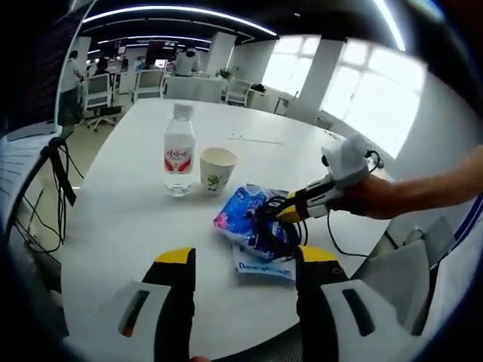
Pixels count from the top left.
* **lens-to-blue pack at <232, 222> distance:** 25.2 cm
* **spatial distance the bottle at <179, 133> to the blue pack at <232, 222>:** 16.1 cm
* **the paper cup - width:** 6.1 cm
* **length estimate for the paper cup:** 9.2 cm
